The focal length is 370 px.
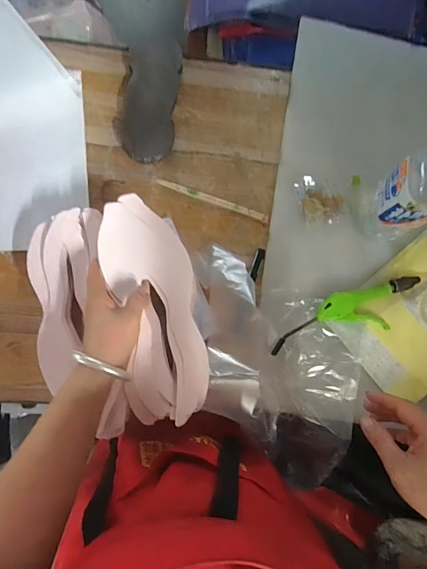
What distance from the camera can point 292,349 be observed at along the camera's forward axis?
0.573 meters

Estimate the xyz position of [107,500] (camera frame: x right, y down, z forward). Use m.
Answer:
(-0.128, 0.262, 0.430)

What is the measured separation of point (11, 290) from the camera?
0.562 m

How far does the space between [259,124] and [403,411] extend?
512 millimetres

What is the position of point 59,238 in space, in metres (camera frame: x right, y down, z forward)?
(-0.201, -0.060, 0.484)

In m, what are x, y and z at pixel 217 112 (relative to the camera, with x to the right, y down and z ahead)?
(0.008, -0.294, 0.647)

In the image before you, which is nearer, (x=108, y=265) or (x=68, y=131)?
(x=108, y=265)

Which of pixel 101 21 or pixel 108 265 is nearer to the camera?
pixel 108 265

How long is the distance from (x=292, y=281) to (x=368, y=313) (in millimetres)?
130

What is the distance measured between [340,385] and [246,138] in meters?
0.440

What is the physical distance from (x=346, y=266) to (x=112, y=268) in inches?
14.74

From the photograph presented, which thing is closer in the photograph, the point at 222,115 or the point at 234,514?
the point at 234,514

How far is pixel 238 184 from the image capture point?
0.629 m

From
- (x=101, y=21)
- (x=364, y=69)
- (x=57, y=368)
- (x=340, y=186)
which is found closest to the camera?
(x=57, y=368)

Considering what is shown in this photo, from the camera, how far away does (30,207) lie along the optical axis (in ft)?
1.887

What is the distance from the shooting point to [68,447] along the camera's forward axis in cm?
33.8

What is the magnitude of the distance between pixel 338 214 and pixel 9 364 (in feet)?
1.872

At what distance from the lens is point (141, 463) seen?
18.97 inches

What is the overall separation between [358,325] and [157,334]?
0.320 metres

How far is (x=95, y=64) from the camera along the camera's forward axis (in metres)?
0.632

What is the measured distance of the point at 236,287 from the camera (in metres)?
0.547

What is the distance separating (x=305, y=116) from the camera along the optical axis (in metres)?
0.679

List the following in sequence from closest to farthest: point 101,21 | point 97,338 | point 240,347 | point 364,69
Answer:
point 97,338, point 240,347, point 364,69, point 101,21
